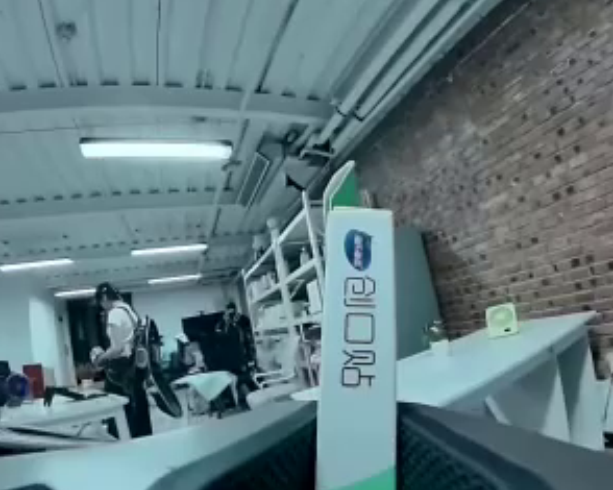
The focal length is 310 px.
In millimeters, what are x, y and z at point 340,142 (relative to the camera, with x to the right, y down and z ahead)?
(315, -985, 2949)

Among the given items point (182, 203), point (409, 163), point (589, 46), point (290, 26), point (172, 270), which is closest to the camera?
point (589, 46)

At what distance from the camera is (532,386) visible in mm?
1064

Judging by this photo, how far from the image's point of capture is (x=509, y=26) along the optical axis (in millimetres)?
1444

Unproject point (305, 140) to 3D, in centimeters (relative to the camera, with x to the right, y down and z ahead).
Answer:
(-2.5, -108.5, 322.3)

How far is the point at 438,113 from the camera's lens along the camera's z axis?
2.087m

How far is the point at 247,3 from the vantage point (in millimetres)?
1831

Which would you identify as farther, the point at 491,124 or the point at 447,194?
the point at 447,194

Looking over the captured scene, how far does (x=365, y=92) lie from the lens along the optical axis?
242.4 centimetres

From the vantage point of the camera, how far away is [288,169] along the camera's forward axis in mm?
3540

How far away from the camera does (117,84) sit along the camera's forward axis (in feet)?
7.538

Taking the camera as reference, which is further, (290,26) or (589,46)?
(290,26)

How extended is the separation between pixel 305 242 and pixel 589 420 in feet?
9.839

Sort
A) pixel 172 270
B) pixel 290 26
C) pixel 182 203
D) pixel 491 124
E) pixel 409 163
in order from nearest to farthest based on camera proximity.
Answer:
pixel 491 124 < pixel 290 26 < pixel 409 163 < pixel 182 203 < pixel 172 270

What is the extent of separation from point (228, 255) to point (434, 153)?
13.077 feet

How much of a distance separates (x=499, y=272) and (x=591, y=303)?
59.6cm

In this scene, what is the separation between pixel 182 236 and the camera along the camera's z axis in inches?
207.33

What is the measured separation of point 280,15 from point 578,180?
2.151 m

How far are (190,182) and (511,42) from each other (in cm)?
389.4

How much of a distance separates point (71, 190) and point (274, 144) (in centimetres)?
275.2

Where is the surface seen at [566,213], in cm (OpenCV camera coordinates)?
(133.7, -17.6, 130.8)

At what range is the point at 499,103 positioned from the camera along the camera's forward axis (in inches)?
63.31

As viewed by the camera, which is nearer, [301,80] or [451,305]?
[451,305]
